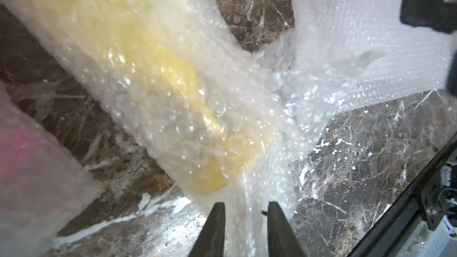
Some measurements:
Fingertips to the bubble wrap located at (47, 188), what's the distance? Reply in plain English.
Straight-line range from the fingertips to the bubble wrap located at (47, 188): 9.8 cm.

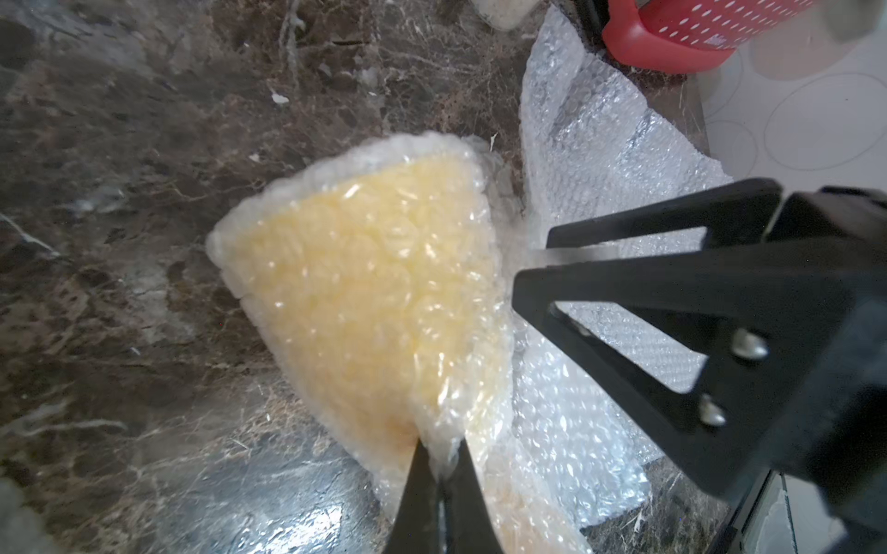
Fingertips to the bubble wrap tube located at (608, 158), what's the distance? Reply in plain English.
Straight-line range from the fingertips to the bubble wrap tube located at (608, 158): 26.4 cm.

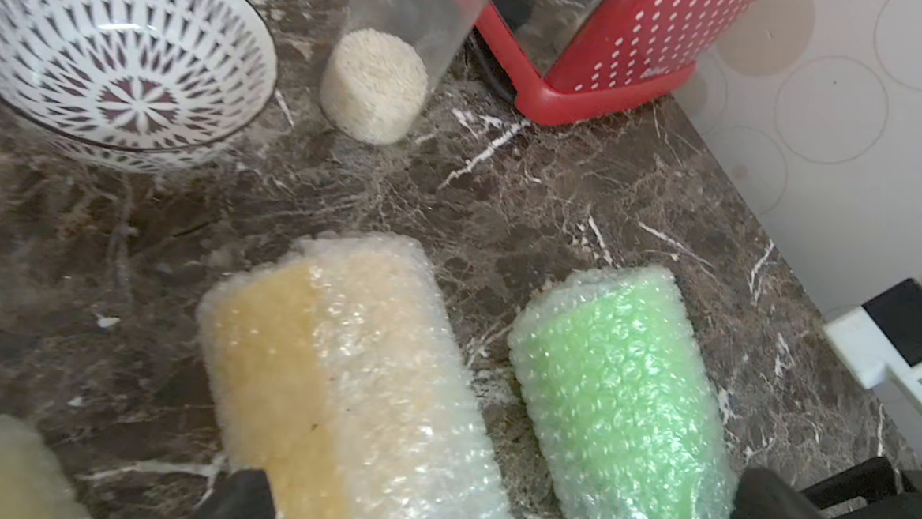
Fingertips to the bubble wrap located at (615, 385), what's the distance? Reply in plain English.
Straight-line range from the fingertips to the bubble wrap located at (615, 385): 16.8 cm.

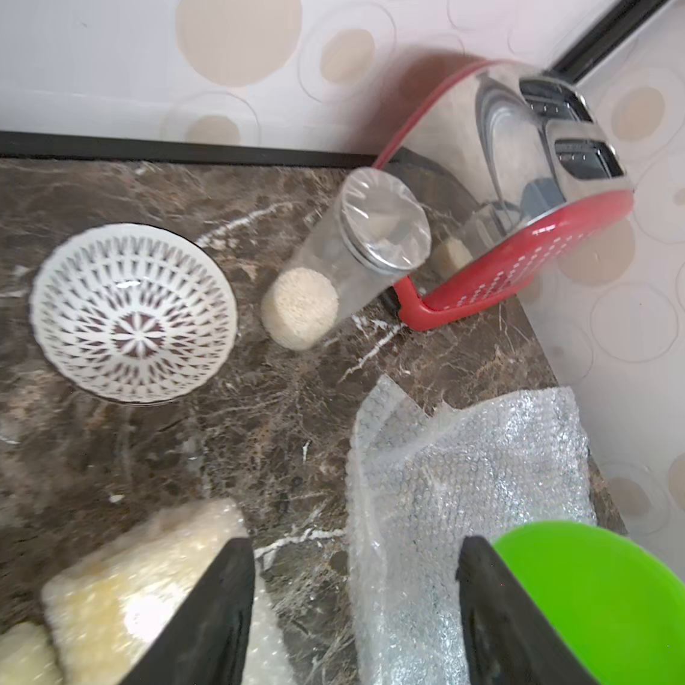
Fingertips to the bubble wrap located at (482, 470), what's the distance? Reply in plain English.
Straight-line range from the fingertips to the bubble wrap located at (482, 470): 37.4 cm.

